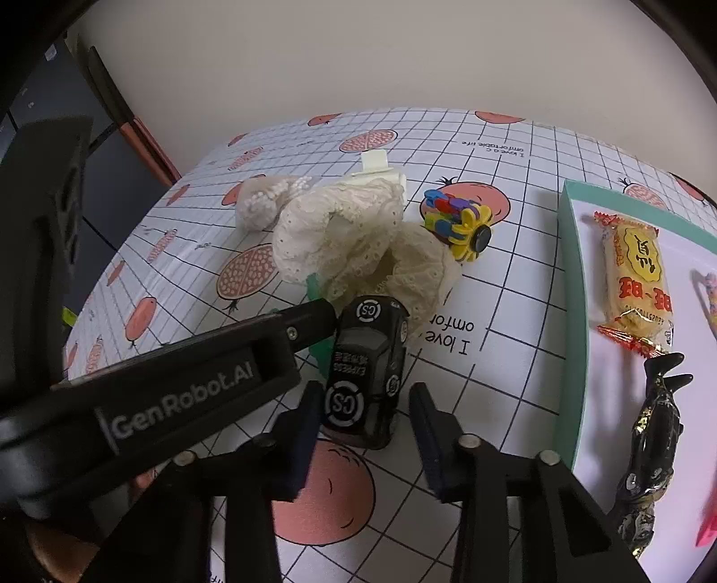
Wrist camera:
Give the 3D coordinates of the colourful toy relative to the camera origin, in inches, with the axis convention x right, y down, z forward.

(2.1, -2.1, 5.5)

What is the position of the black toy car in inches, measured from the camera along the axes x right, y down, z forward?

(0.0, 0.9, 4.4)

